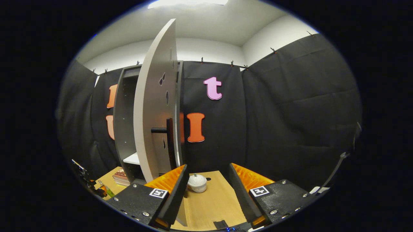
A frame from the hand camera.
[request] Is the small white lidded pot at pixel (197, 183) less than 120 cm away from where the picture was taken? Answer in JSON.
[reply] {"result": true}
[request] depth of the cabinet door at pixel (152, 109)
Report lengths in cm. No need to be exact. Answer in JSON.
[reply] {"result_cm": 16}
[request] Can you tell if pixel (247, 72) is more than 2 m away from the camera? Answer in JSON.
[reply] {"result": false}
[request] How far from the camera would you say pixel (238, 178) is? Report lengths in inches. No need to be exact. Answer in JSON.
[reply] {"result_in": 4}
